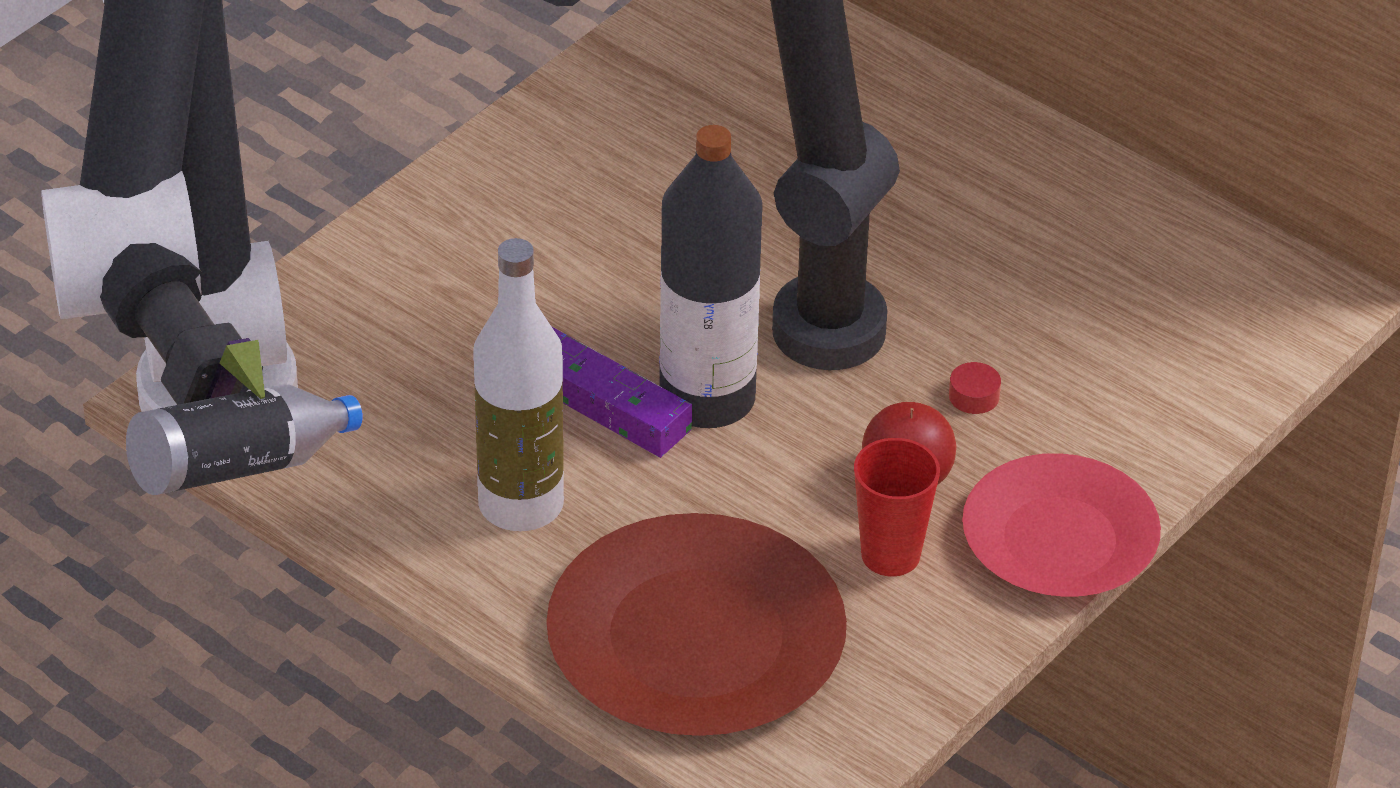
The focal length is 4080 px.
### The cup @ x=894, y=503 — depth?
3.49 meters

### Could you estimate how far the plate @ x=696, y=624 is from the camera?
3.52 meters

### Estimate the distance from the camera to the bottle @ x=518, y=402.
3.49 meters

